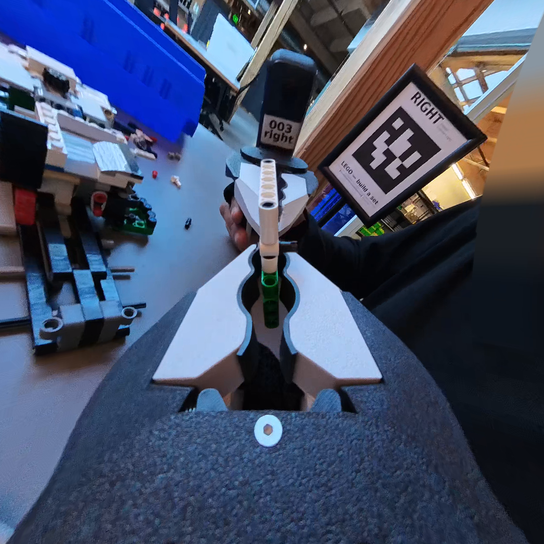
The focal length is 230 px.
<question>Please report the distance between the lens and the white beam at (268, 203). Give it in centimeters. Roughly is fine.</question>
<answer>9 cm</answer>
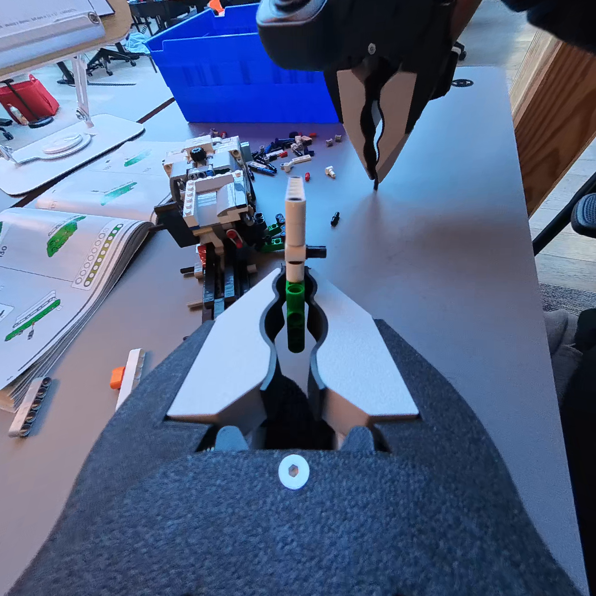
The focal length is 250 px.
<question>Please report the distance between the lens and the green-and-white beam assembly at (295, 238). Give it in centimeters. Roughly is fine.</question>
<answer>9 cm</answer>
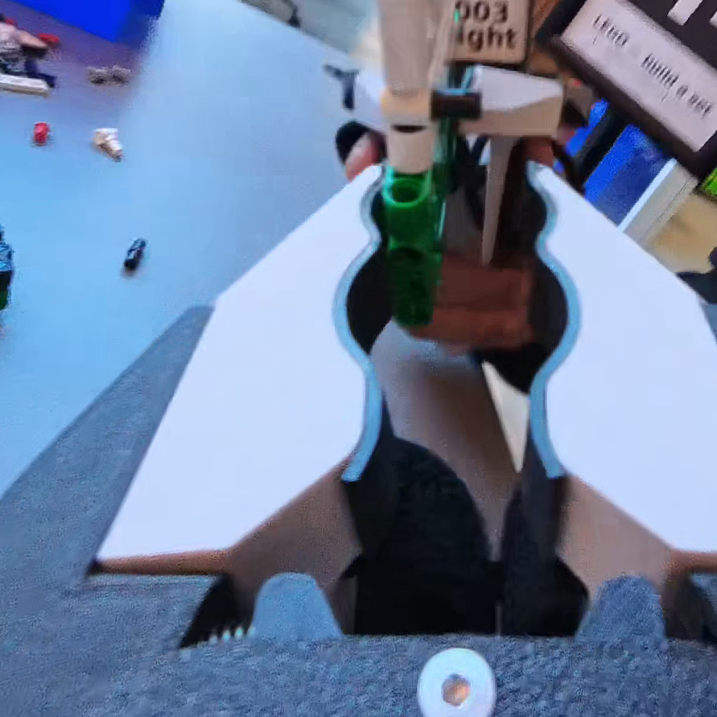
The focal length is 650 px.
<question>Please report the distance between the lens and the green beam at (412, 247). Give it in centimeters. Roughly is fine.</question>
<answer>12 cm</answer>
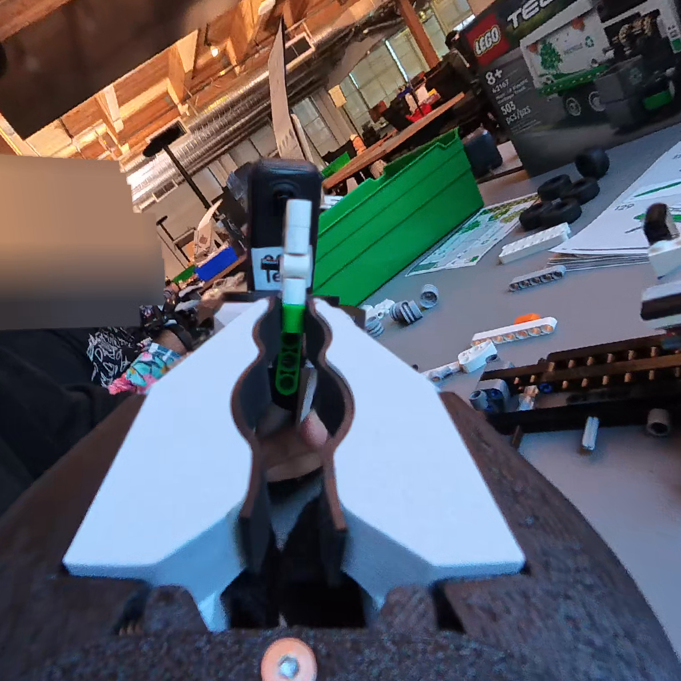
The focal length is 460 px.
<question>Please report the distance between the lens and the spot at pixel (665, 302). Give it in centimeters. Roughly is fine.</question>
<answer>16 cm</answer>
